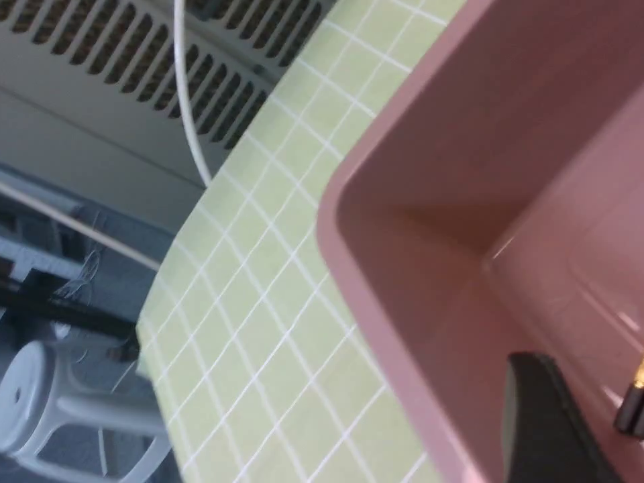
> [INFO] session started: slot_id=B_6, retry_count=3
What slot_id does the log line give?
The log line gives the slot_id as B_6.
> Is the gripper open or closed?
It looks open
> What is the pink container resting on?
The pink container is on a surface with a pale green and white checked pattern.
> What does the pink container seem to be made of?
Probably plastic
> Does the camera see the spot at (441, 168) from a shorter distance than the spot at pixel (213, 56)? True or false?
true
